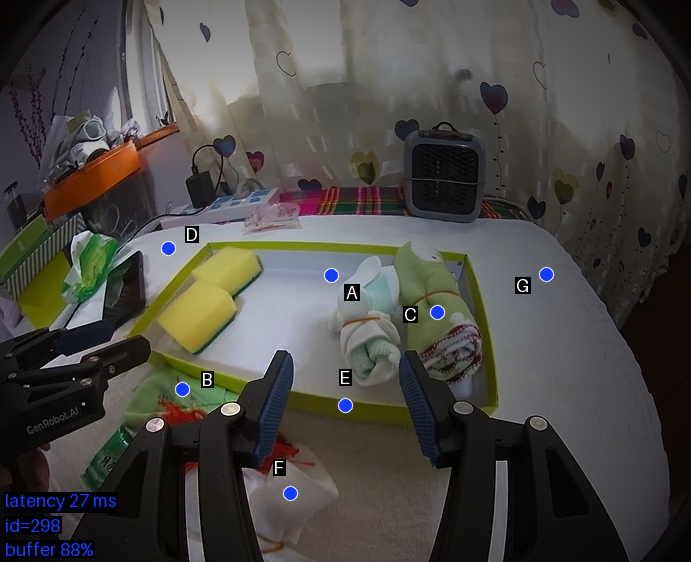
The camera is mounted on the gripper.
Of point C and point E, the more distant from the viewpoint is point C.
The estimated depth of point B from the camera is 14.7 centimeters.
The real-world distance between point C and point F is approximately 13.5 centimeters.
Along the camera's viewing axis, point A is 26.1 centimeters out.
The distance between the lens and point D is 35.1 centimeters.
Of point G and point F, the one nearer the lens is point F.
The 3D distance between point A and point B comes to 17.1 centimeters.
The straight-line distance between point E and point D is 37.5 centimeters.
